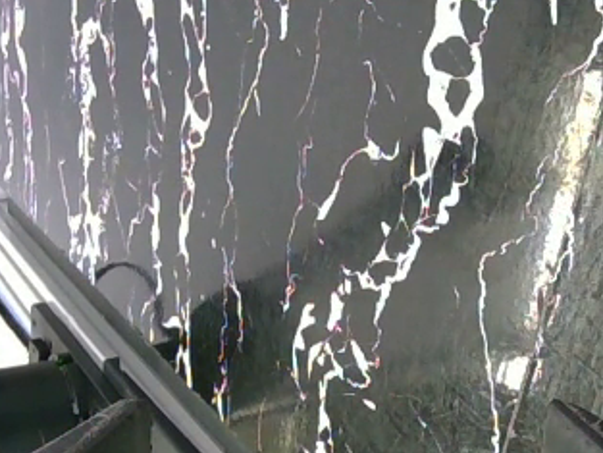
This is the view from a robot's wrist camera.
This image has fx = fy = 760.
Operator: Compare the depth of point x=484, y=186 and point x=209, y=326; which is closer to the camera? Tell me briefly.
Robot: I'd say point x=484, y=186.
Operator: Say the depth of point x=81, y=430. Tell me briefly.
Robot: I'd say 12.5 cm.
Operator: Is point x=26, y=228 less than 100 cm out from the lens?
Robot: Yes
